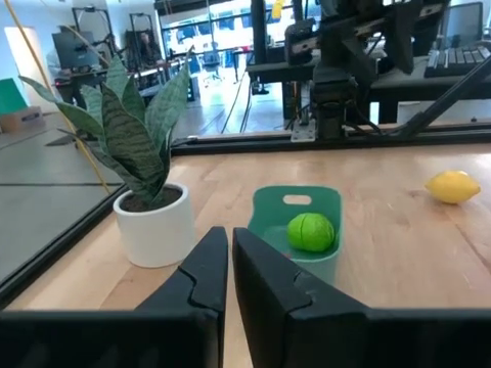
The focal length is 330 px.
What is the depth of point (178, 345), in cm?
3.6
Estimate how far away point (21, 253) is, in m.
2.111
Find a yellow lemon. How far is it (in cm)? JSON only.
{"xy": [451, 187], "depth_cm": 41.6}
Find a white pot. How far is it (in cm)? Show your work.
Location: (159, 235)
Edge pixels: (121, 234), (193, 218)
Apparent size = √((193 - 121)² + (234 - 218)²) = 74 px
Real size ≈ 8.9 cm
Depth = focal length × real size / apparent size = 330 × 8.9 / 74 = 39.7 cm
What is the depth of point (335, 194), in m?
0.379
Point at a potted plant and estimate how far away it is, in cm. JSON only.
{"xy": [131, 127], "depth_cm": 32.2}
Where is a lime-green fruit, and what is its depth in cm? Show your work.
Location: (311, 230)
Edge pixels: (311, 213), (311, 250)
Apparent size = 250 - 213 = 37 px
Real size ≈ 4.2 cm
Depth = focal length × real size / apparent size = 330 × 4.2 / 37 = 37.5 cm
